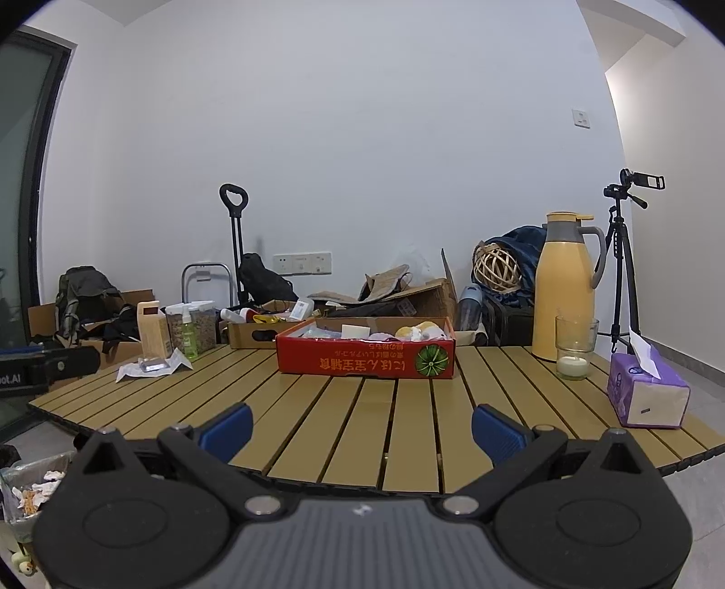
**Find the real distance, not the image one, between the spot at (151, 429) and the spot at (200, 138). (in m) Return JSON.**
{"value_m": 1.52}

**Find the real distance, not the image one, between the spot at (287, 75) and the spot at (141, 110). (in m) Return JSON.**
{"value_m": 0.95}

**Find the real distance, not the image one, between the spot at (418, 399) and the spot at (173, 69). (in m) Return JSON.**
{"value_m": 2.11}

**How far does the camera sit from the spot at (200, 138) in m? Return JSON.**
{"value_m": 1.33}

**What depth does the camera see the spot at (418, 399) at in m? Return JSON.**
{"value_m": 0.50}

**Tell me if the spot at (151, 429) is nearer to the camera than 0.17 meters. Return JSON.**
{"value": false}

